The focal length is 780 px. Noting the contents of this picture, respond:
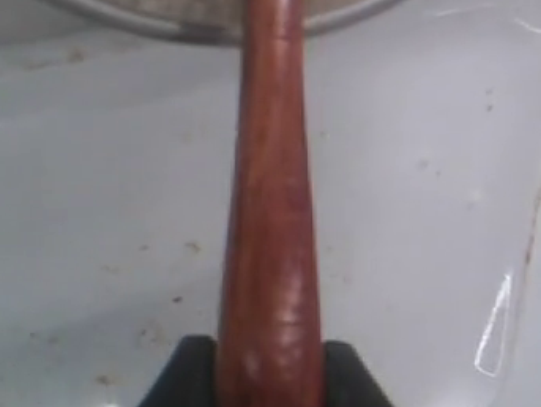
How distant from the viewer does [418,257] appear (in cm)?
26.3

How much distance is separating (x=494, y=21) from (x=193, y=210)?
11.1 centimetres

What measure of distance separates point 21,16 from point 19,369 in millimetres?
87

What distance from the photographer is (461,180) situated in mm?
260

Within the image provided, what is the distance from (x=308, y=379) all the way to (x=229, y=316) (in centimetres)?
1.3

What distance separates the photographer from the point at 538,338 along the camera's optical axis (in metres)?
0.33

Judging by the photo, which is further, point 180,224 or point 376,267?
point 376,267

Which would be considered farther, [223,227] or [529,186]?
[529,186]

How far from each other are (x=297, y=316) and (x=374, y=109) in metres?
0.14

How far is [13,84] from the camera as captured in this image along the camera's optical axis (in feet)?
0.54

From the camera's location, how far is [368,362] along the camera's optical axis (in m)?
0.27

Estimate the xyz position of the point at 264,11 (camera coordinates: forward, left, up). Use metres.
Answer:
(0.101, 0.001, 0.025)

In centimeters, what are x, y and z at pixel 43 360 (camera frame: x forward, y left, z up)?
(19.6, 5.7, -4.0)

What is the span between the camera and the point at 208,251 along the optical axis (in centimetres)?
21.1

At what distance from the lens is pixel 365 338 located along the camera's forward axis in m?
0.26

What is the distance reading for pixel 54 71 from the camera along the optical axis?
169 millimetres

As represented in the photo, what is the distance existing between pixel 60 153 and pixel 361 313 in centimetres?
12.2

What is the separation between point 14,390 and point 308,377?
0.12 metres

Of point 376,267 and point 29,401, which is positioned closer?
point 29,401

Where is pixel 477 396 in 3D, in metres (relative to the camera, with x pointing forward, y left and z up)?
(0.316, -0.084, -0.079)

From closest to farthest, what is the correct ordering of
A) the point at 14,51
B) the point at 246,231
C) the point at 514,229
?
the point at 246,231, the point at 14,51, the point at 514,229

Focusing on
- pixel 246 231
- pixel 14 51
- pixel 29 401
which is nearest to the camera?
pixel 246 231

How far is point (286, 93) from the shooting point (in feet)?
0.33
